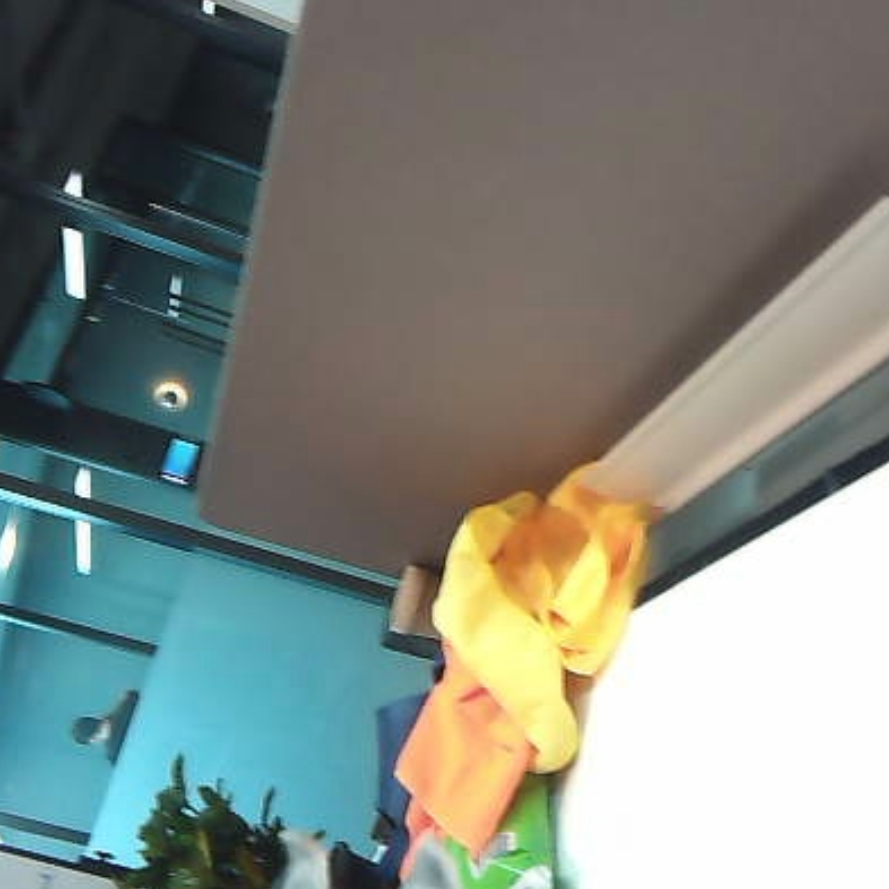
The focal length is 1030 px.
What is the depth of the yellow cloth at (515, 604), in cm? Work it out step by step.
Actual size: about 13.8 cm
Edge pixels: (443, 576), (616, 644)
Apparent size = sqrt((616 - 443)^2 + (644 - 576)^2) = 186 px
Distance = focal length * actual size / apparent size = 1030 * 13.8 / 186 = 76.4 cm
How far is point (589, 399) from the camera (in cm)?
73.2
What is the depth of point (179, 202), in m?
4.881
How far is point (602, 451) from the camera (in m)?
0.791
